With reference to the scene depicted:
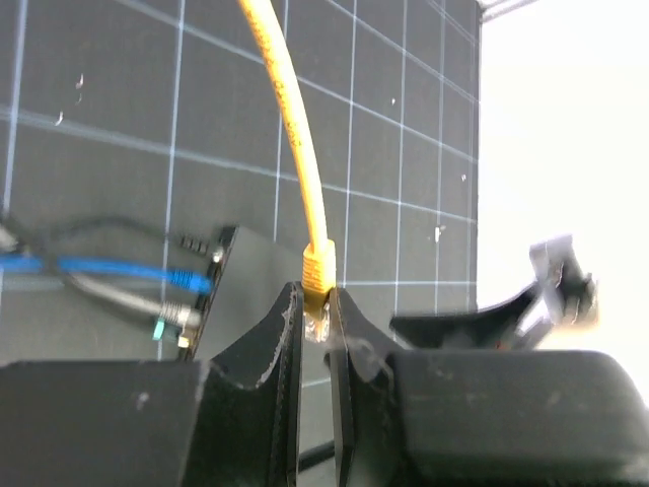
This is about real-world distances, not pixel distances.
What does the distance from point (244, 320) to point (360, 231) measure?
19.9cm

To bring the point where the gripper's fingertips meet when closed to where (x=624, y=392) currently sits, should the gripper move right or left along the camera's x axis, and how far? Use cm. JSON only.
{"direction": "right", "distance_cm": 2.8}

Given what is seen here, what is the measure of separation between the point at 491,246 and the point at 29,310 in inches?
26.84

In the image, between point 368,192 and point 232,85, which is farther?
point 368,192

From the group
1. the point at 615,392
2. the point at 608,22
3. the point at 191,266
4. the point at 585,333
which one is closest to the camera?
the point at 615,392

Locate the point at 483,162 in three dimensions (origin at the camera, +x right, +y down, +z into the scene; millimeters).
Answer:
(286, -150, 719)

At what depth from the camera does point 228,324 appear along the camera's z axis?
33.0cm

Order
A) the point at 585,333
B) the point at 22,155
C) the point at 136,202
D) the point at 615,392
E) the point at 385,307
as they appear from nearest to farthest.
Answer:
the point at 615,392
the point at 585,333
the point at 22,155
the point at 136,202
the point at 385,307

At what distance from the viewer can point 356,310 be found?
0.116 meters

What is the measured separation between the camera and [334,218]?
45.3 centimetres

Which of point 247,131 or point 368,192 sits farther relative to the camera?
point 368,192

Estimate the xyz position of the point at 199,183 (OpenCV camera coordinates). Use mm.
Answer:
(-108, -53, 339)

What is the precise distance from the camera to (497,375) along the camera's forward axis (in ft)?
0.109

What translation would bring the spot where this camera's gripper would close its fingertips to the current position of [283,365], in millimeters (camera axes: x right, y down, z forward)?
(-5, 5, -71)

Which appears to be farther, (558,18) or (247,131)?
(558,18)

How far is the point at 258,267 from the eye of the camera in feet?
1.149

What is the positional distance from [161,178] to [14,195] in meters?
0.097

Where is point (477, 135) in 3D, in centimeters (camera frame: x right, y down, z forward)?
(27.0, -19.6, 70.7)

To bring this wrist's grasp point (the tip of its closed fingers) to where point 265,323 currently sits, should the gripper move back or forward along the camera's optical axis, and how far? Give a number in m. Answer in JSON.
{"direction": "back", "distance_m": 0.044}

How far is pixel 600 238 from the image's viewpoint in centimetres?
61.9

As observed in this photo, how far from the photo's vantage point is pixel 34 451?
0.096ft

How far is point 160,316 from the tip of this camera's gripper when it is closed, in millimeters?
201

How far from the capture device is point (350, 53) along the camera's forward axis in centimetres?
47.4

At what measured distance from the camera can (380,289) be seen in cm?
51.1

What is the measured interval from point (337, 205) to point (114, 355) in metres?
0.268

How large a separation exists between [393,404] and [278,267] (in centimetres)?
32.7

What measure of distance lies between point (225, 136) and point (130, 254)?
13.2 centimetres
